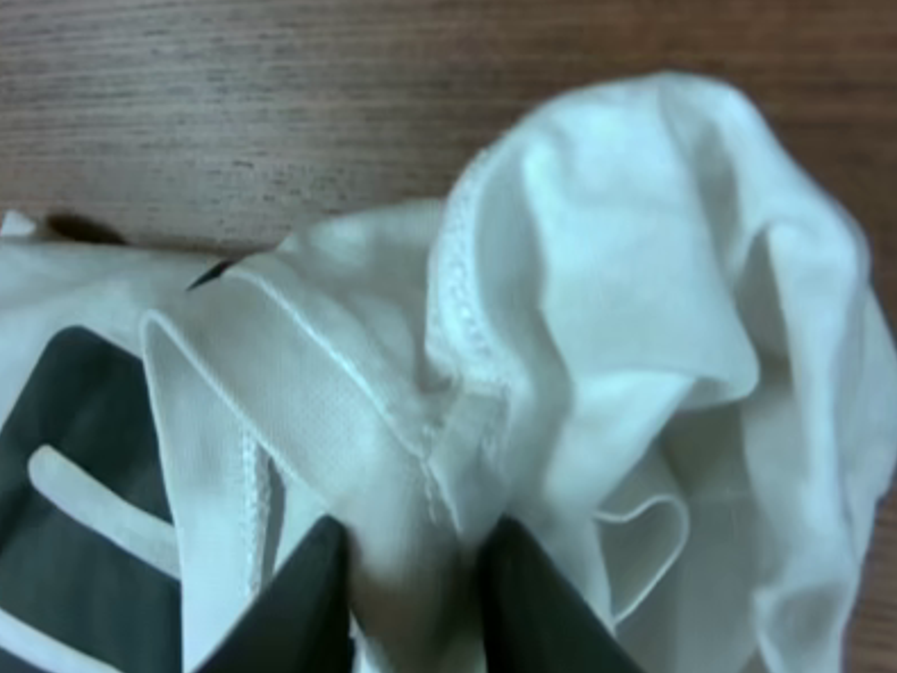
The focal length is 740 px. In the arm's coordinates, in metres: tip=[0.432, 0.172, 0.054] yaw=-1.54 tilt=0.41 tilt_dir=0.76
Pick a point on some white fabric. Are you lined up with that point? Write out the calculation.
White fabric: pixel (577, 351)
Spot straight below the gripper: (429, 550)
Error right in the image ≈ 0.018 m
Error up in the image ≈ 0.025 m
Image right, in the arm's axes = (cos(yaw), sin(yaw)) = (cos(-1.54), sin(-1.54)) = (0.031, -1.000)
Image up, in the arm's axes = (-sin(yaw), cos(yaw)) = (1.000, 0.031)
Move = error right * image right + error up * image up = 0.018 * (0.031, -1.000) + 0.025 * (1.000, 0.031) = (0.026, -0.017) m
New position = tip + move = (0.432, 0.172) + (0.026, -0.017) = (0.458, 0.155) m
Distance to move = sqrt(0.026^2 + (-0.017)^2) = 0.031 m
Lined up (within 0.02 m)? 0.031 >= 0.02, so no
